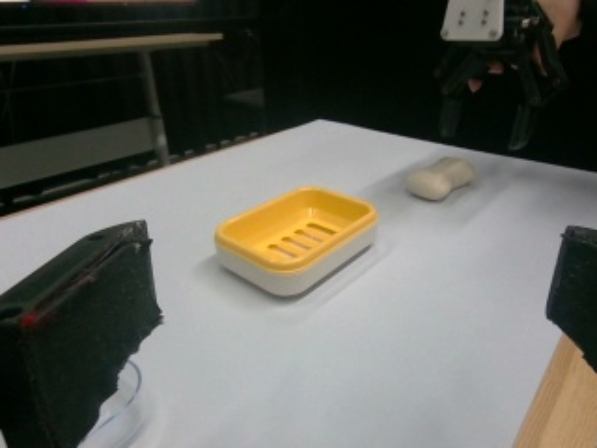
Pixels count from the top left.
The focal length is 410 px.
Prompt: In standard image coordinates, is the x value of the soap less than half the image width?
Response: No.

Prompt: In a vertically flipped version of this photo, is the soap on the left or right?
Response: Right.

